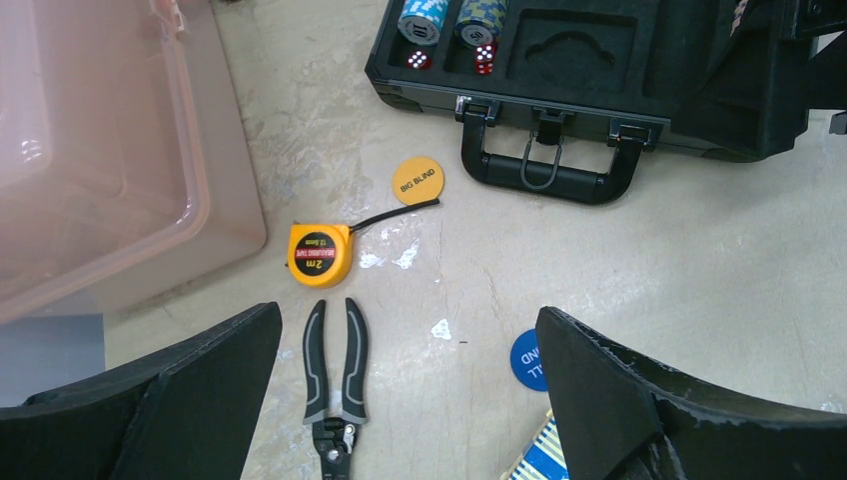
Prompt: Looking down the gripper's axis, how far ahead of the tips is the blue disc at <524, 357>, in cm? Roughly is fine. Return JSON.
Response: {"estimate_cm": 8}

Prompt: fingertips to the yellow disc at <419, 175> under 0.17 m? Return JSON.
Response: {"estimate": false}

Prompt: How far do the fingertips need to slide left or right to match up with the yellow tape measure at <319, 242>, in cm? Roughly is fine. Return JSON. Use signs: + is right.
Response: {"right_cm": -9}

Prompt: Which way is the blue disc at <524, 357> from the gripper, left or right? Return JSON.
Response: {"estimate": "right"}

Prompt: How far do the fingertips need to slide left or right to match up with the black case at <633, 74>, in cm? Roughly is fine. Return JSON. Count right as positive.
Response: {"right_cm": 16}

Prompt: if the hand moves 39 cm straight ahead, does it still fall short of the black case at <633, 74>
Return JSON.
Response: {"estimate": false}

